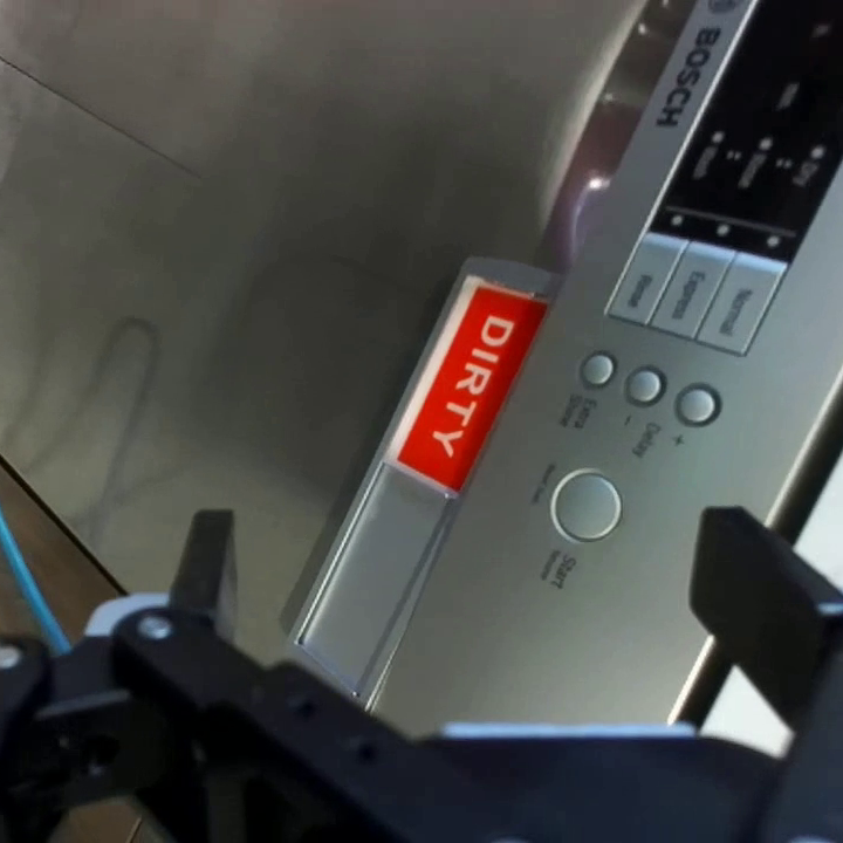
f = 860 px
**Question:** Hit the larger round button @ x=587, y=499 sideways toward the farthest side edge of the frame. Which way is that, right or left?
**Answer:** Left.

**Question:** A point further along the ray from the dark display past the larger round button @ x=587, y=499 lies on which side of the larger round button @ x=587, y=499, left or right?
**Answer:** Left.

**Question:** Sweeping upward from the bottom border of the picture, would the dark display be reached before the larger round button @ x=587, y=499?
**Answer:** No.

